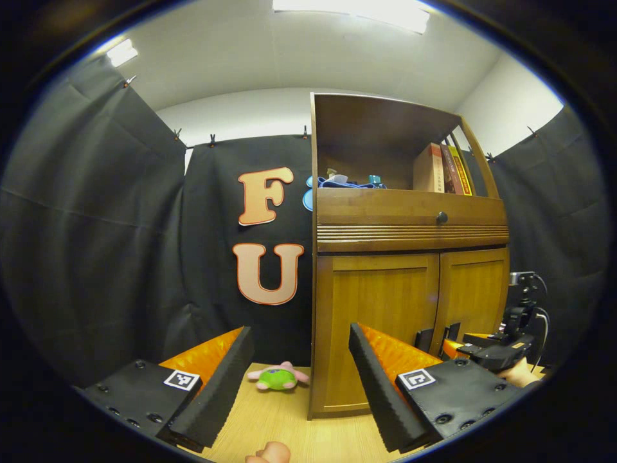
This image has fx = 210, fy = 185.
**Question:** Is the point at x=396, y=372 out past 5cm from the camera?
**Answer:** yes

**Question:** Which sits closer to the camera, the point at x=409, y=130 or the point at x=453, y=163, in this frame?
**Answer:** The point at x=453, y=163 is closest.

**Question:** Roughly how far is the point at x=444, y=173 from the point at x=411, y=225 in the actual scene?
**Answer:** Roughly 40.6cm in a straight line.

**Question:** Nearer to camera: the point at x=306, y=159, or the point at x=444, y=173?
**Answer:** The point at x=444, y=173 is closer to the camera.

**Question:** Check whether the point at x=411, y=225 lies at a greater depth than the point at x=203, y=146.
**Answer:** no

